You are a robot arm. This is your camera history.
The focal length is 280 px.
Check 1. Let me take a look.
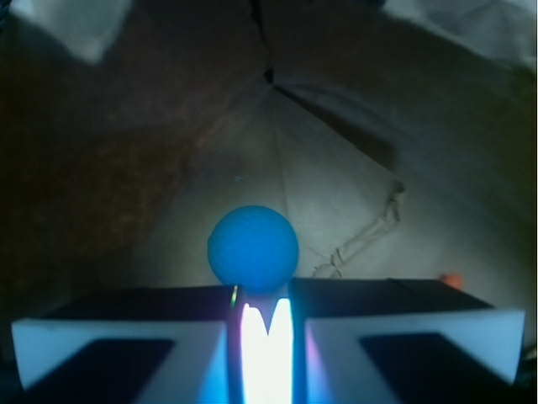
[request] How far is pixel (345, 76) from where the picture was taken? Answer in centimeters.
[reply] 12.3 cm
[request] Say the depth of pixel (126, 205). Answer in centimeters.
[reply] 14.0 cm
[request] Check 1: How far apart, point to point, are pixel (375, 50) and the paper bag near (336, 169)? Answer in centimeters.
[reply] 5.9 cm
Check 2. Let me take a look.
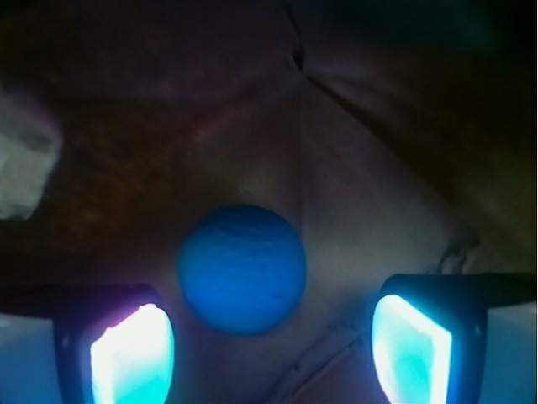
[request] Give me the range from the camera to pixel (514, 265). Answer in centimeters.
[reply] 9.0 cm
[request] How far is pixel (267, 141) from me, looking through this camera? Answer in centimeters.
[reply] 11.6 cm
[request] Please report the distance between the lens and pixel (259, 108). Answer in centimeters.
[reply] 11.6 cm
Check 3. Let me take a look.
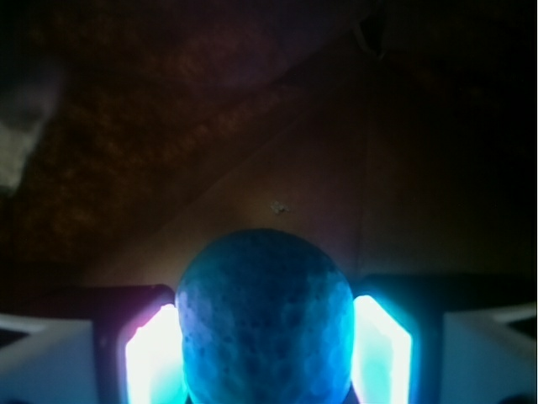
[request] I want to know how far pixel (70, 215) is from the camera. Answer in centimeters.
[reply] 7.7 cm
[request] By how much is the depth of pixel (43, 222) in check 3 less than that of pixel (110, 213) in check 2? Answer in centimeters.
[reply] 3.9 cm
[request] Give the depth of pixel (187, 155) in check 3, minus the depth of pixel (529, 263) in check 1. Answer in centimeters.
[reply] -4.4 cm
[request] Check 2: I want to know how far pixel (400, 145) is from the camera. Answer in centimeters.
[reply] 10.3 cm
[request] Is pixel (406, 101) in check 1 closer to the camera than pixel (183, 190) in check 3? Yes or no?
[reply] no
